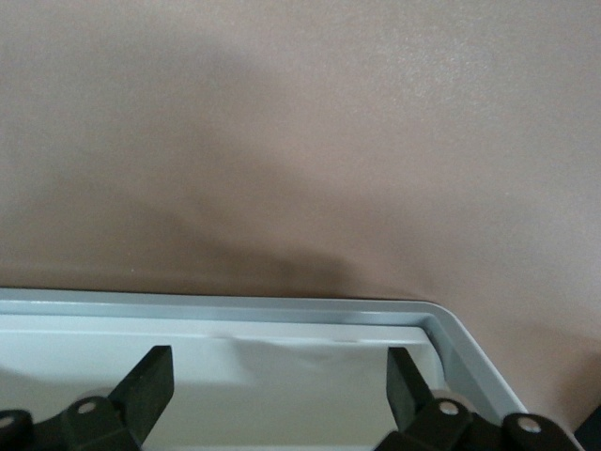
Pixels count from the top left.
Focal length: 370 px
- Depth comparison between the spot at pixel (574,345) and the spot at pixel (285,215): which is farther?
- The spot at pixel (574,345) is the farther one.
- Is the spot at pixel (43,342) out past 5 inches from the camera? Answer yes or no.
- yes
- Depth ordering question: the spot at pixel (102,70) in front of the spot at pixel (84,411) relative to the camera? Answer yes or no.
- no
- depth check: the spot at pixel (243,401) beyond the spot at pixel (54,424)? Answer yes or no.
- yes
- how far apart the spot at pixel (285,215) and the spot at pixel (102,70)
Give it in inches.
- Approximately 3.9 inches.
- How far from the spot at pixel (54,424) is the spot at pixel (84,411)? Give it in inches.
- I'd say 0.4 inches.
